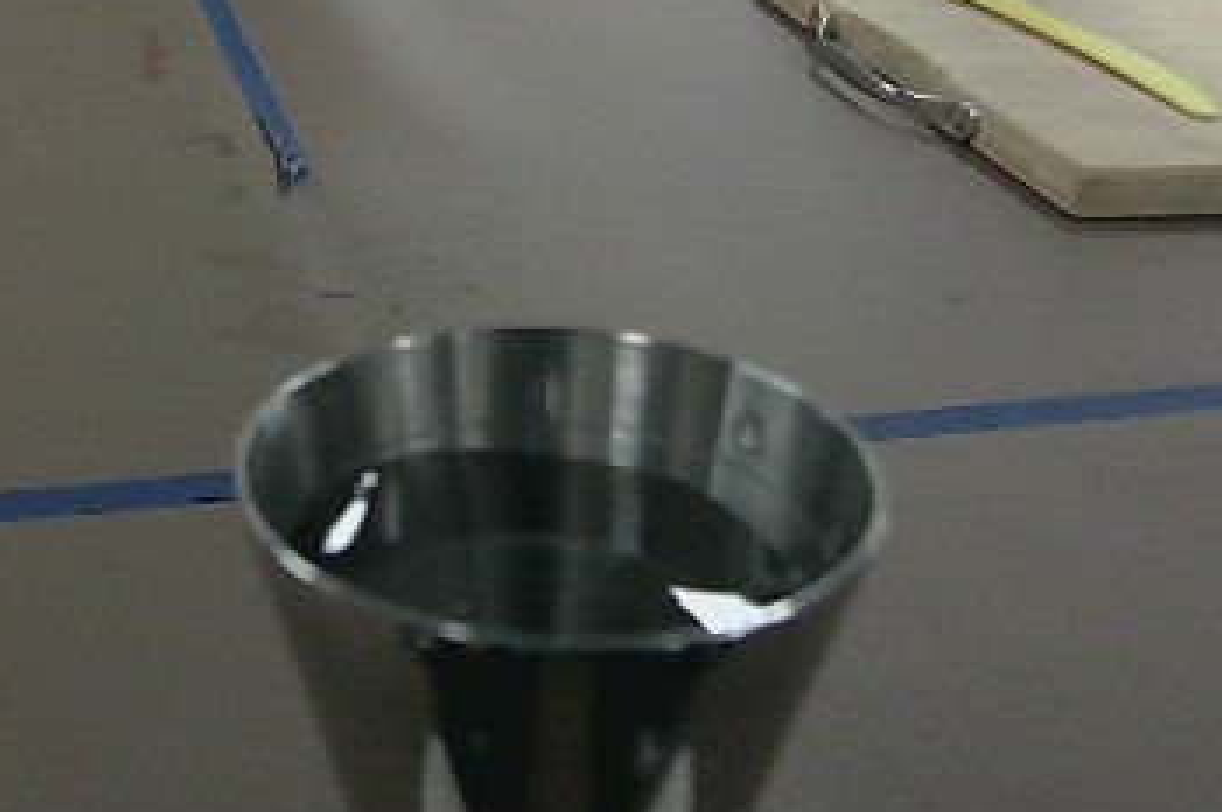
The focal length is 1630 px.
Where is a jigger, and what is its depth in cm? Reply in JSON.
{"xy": [561, 558], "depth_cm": 17.6}
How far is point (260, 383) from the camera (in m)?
0.381
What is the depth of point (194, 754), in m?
0.269
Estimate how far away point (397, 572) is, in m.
0.173
